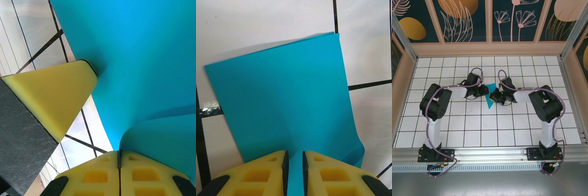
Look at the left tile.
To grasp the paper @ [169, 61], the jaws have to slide right.
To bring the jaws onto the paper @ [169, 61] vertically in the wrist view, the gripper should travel 2 inches up.
